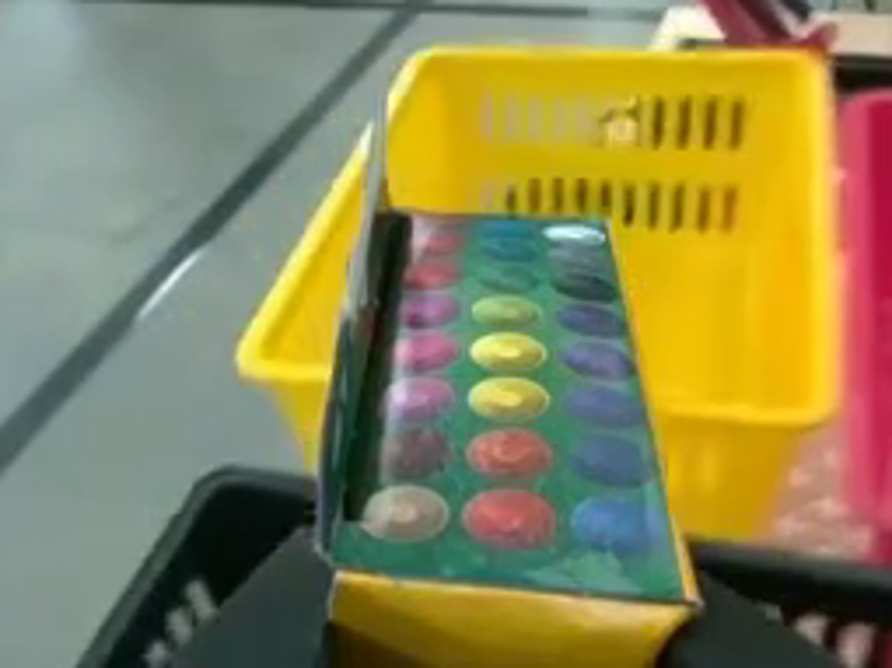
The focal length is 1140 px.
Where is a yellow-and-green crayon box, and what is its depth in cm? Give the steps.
Position in the image: (512, 599)
Endpoints: (334, 584), (691, 579)
Size in pixels = √((691 - 334)² + (584 - 579)²) = 357 px
Physical size ≈ 2.6 cm
Distance from the camera = focal length × physical size / size in pixels = 1140 × 2.6 / 357 = 8.3 cm
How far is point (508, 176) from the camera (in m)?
0.340
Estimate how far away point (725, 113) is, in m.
0.311
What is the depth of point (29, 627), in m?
1.582
